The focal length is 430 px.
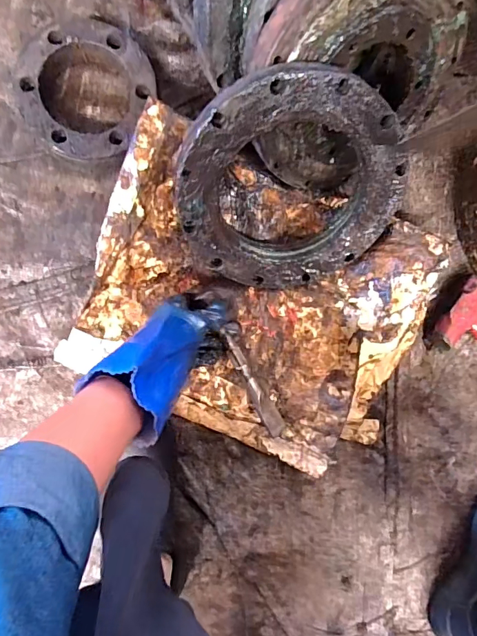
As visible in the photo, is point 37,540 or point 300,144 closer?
point 37,540

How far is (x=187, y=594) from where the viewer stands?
563 millimetres

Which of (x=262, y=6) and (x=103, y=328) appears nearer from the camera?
(x=262, y=6)

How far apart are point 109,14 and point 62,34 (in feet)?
0.26

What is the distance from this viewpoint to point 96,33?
49.3 cm

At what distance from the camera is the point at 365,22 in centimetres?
40.5

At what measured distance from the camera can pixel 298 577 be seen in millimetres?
588

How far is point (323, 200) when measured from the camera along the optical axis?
0.58 meters

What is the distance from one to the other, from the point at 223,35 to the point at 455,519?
2.262 feet

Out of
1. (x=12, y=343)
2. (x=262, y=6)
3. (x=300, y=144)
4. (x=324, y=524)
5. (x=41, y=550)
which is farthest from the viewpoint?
(x=324, y=524)

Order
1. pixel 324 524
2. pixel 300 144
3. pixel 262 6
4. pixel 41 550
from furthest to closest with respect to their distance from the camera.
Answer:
pixel 324 524 > pixel 300 144 > pixel 262 6 > pixel 41 550

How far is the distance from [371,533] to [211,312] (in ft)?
1.28

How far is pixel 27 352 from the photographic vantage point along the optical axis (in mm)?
541

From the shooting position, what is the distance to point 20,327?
537 mm

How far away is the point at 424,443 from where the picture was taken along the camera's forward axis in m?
0.61

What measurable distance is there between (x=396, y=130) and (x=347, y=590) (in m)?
0.59

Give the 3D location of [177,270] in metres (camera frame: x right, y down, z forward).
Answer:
(-0.076, -0.060, 0.540)

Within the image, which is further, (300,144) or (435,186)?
(435,186)

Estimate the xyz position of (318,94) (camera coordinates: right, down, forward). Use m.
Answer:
(0.074, -0.209, 0.403)

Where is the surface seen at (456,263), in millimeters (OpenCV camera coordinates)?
(313, -79, 620)

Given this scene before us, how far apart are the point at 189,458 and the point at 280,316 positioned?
0.730 ft

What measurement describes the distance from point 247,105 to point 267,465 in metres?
0.44

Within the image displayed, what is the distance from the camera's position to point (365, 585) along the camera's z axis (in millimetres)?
603
